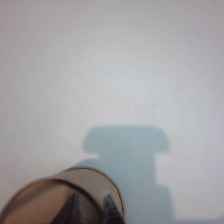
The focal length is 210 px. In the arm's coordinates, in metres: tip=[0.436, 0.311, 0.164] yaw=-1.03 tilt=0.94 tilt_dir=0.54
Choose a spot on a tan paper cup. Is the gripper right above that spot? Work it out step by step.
Tan paper cup: at (48, 198)
Going straight down, the gripper lands at: (93, 194)
Gap right in the picture ≈ -0.022 m
Gap up in the picture ≈ -0.002 m
Picture right, in the arm's axes = (cos(yaw), sin(yaw)) = (cos(-1.03), sin(-1.03)) = (0.515, -0.857)
Picture up, in the arm's axes = (-sin(yaw), cos(yaw)) = (0.857, 0.515)
Move = gap right · picture right + gap up · picture up = -0.022 · (0.515, -0.857) + (-0.002) · (0.857, 0.515) = (-0.013, 0.018) m
Target = tip + move = (0.436, 0.311) + (-0.013, 0.018) = (0.423, 0.329) m
Length of the move = √((-0.013)² + 0.018²) = 0.022 m
Lined up (within 0.02 m)? 0.022 ≥ 0.02, so no
